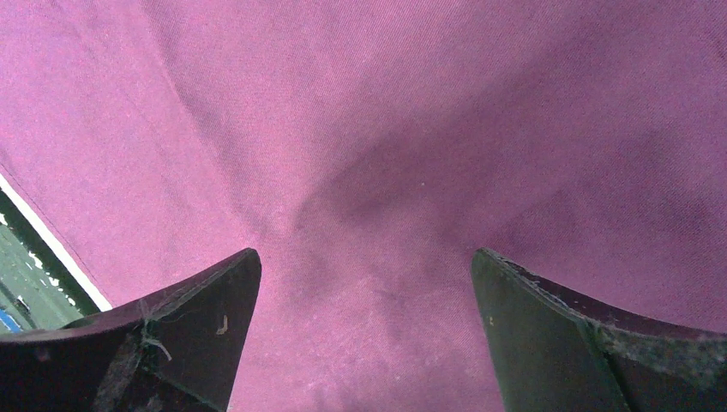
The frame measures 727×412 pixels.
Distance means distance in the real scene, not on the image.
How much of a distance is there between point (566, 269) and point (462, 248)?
42 millimetres

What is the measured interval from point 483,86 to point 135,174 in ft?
0.56

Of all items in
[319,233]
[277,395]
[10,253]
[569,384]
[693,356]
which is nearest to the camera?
[693,356]

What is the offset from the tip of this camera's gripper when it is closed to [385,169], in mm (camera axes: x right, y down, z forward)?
(8, -35, 6)

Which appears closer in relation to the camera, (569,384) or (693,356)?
(693,356)

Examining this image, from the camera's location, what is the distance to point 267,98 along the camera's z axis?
159 mm

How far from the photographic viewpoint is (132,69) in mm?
171

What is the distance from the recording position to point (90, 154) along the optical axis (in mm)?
192

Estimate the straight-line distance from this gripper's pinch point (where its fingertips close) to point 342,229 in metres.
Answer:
0.02

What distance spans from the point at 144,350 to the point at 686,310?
181 mm

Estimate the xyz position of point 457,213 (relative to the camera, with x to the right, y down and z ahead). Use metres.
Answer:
(0.037, 0.001, 0.153)

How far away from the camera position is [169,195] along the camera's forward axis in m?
0.19

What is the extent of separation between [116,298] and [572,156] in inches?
9.86

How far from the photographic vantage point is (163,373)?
8.0cm

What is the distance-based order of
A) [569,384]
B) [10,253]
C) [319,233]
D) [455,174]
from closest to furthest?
[569,384] → [455,174] → [319,233] → [10,253]

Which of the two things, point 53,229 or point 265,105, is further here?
point 53,229

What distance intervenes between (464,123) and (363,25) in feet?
0.18

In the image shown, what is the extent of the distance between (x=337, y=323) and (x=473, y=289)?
0.07m

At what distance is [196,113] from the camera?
17.0 centimetres

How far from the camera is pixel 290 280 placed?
0.18m

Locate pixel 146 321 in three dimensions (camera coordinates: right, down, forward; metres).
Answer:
(-0.046, 0.023, 0.076)

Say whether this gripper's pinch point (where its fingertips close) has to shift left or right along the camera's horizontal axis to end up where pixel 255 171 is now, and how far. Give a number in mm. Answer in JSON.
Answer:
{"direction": "left", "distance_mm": 51}

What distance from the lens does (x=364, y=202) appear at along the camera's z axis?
16.2 cm

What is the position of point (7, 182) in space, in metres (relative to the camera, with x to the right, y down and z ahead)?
(-0.209, -0.016, 0.213)

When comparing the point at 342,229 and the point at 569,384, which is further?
the point at 342,229

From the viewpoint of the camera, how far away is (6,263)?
23.6cm

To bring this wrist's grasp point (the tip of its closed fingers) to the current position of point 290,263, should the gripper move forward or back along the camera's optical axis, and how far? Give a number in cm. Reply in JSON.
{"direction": "forward", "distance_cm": 3.2}
